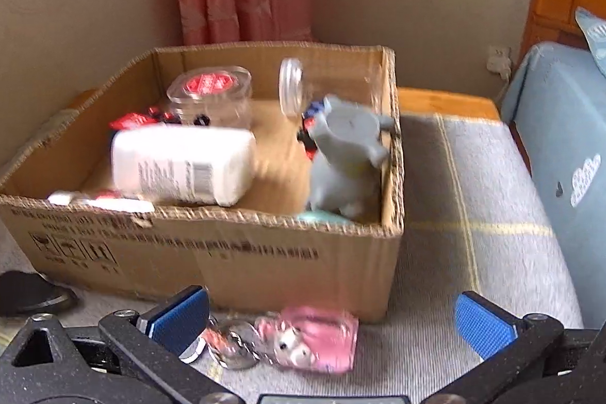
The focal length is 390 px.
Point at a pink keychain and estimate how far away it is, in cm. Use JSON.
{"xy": [308, 339], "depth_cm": 18.1}
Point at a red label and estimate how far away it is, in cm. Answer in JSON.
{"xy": [210, 82], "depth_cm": 32.5}
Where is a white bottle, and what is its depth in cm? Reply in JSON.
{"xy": [161, 162], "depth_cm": 21.7}
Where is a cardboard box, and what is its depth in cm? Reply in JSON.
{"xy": [259, 259], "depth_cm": 17.7}
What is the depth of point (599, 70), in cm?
86.3
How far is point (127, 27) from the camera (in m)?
0.542
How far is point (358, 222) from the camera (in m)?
0.235
